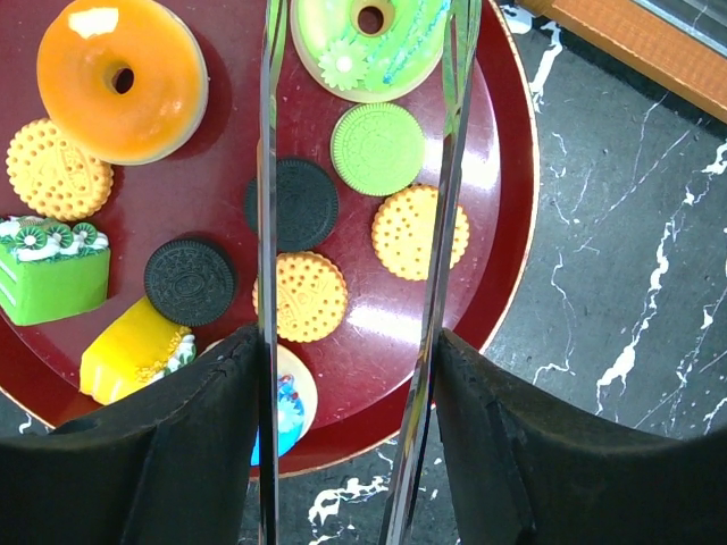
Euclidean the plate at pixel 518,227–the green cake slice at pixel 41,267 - 217 millimetres.
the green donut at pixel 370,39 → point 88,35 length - 114 millimetres.
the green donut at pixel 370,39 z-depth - 195 millimetres.
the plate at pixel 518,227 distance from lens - 237 millimetres.
